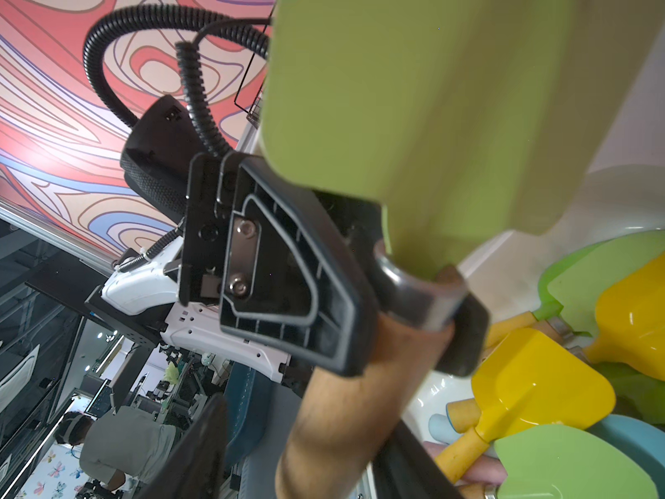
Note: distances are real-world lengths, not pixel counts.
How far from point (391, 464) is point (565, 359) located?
22.9 cm

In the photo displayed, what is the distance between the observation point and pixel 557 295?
30.2 cm

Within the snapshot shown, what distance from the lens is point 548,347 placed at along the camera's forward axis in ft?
0.801

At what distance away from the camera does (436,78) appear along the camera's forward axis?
47 millimetres

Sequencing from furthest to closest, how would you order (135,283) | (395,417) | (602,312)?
(135,283), (602,312), (395,417)

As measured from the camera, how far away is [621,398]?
0.232 meters

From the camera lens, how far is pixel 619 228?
28.9 centimetres

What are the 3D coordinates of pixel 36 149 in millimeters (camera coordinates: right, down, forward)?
(-645, -205, 525)

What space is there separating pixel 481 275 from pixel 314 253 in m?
0.294

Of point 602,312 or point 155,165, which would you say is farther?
point 602,312

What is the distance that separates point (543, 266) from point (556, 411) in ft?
0.454

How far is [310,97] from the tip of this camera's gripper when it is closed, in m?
0.089

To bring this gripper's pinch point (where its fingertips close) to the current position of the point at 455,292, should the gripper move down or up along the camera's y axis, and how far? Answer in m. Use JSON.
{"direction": "up", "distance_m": 0.042}

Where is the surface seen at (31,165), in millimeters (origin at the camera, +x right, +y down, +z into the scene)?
(-671, -175, 535)

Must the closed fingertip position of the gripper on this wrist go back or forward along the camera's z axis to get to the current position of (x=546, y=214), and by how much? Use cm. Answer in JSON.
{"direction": "back", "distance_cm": 2.8}

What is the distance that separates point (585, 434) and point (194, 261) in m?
0.275

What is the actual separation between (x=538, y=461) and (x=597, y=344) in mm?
100

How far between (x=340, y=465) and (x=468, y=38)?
0.093m

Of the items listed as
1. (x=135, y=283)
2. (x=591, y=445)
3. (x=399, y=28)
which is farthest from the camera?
(x=135, y=283)

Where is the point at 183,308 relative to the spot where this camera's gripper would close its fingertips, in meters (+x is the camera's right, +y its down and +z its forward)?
(-0.216, 0.033, 0.304)

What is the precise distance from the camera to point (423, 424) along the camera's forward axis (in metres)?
0.363

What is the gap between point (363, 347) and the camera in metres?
0.059

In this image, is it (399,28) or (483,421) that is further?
(483,421)

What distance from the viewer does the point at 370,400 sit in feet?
0.228

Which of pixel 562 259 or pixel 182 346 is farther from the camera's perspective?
pixel 182 346

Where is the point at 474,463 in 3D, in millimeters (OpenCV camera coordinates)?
(124, 179, 269)

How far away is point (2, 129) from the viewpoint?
502 mm
